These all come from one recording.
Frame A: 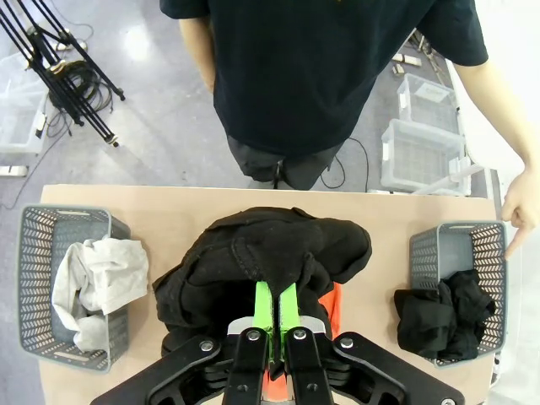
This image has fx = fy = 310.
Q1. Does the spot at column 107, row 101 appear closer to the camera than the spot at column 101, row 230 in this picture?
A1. no

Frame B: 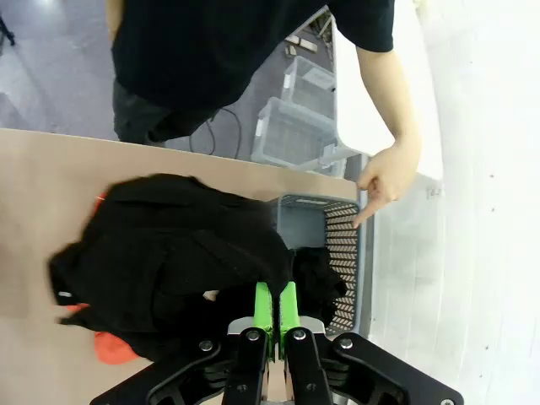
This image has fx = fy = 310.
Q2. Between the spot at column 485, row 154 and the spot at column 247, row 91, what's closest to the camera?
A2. the spot at column 485, row 154

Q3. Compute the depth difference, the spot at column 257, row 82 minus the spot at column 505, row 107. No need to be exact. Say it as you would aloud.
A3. fifty-four centimetres

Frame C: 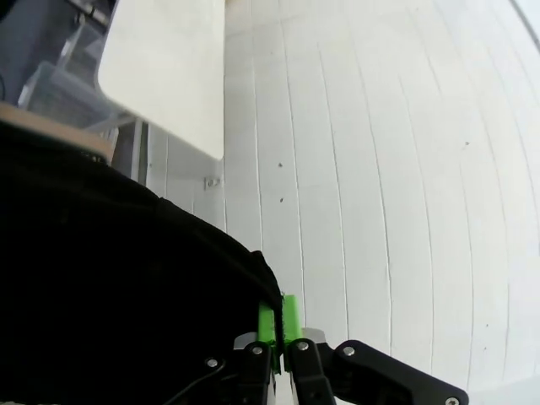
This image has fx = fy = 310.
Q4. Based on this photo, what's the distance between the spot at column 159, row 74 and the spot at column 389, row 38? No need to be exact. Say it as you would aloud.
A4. seventy-six centimetres

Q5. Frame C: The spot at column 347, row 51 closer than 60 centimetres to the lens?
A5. no

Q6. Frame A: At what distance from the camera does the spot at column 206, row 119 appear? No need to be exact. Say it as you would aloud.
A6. one hundred fifty-nine centimetres

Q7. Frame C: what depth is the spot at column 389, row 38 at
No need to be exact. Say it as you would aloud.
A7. ninety centimetres

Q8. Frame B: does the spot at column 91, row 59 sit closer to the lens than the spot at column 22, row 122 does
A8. no

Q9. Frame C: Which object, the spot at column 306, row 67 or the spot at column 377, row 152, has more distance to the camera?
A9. the spot at column 306, row 67

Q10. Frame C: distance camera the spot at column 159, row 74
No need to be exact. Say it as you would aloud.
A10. seventy-three centimetres

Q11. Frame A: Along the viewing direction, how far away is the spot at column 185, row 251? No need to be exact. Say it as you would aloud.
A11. sixty centimetres

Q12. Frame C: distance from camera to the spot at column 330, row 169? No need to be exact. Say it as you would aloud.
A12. ninety-two centimetres

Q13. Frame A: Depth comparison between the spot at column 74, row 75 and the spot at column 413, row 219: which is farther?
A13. the spot at column 74, row 75

